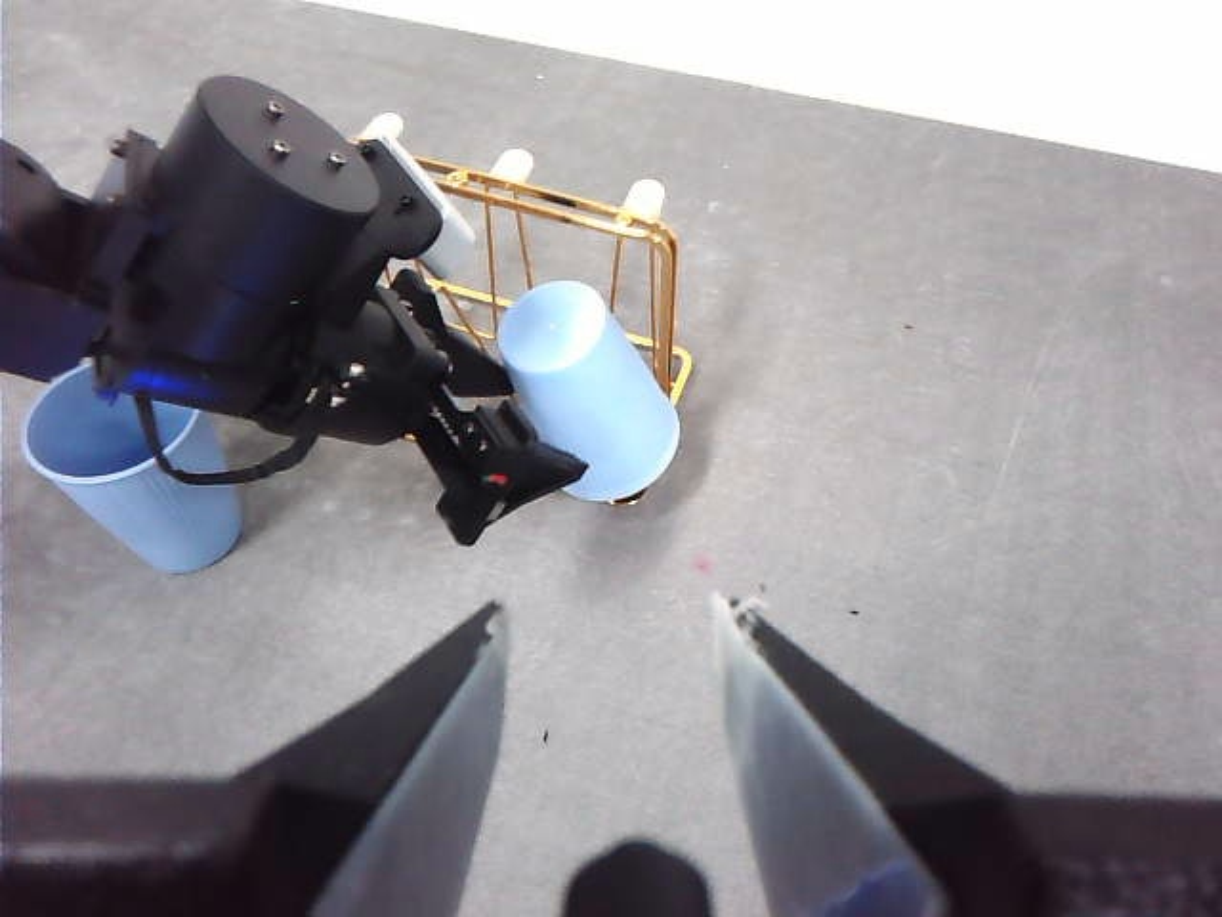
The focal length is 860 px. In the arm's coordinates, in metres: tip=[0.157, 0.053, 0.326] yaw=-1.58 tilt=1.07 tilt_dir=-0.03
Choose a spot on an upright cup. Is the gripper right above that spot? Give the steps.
Upright cup: pixel (126, 480)
Going straight down, the gripper lands: below the image
Error right in the image: about -0.221 m
Error up in the image: about 0.179 m
Image right, in the arm's axes = (cos(yaw), sin(yaw)) = (cos(-1.58), sin(-1.58)) = (-0.009, -1.000)
Image up, in the arm's axes = (-sin(yaw), cos(yaw)) = (1.000, -0.009)
Move = error right * image right + error up * image up = -0.221 * (-0.009, -1.000) + 0.179 * (1.000, -0.009) = (0.181, 0.219) m
New position = tip + move = (0.157, 0.053) + (0.181, 0.219) = (0.338, 0.272) m
Length of the move = sqrt(0.181^2 + 0.219^2) = 0.284 m
Lined up (within 0.02 m)? 0.284 >= 0.02, so no
